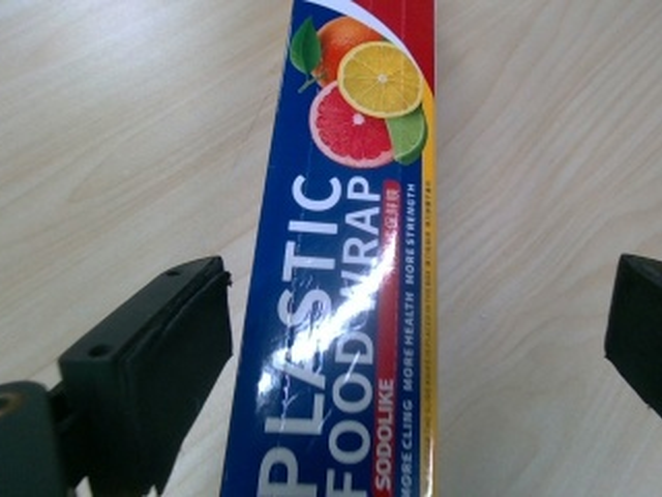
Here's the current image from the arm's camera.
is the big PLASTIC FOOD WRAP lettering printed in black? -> No, that lettering is white.
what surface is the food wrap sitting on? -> It's on a light wood-grain surface.
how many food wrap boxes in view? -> just one
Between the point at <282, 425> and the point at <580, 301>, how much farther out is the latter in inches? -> 2.9 inches.
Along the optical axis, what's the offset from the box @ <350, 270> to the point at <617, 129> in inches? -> 3.6 inches.
